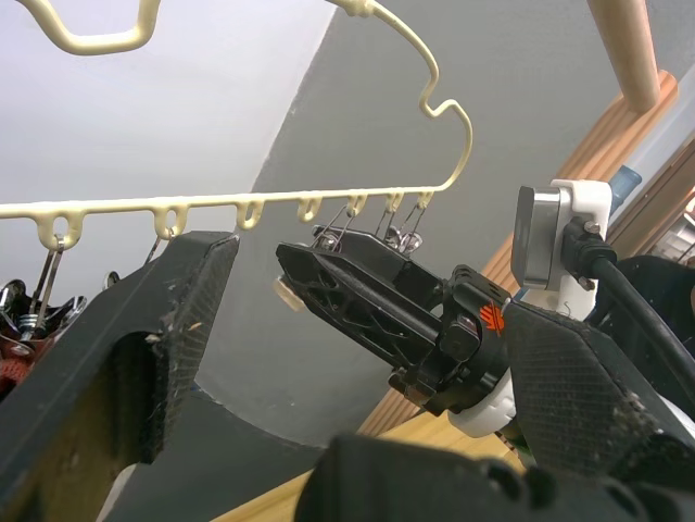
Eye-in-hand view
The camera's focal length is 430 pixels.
Which is at a greater distance from the camera, the spot at (462, 270) or the spot at (166, 371)? The spot at (462, 270)
How far away from the viewer does the spot at (236, 244) sit? Around 10.0 centimeters
camera to the spot at (100, 420) distance pls Around 6.6 centimeters
Determine the distance from the spot at (100, 420) to the spot at (462, 270). Around 15.0 centimeters
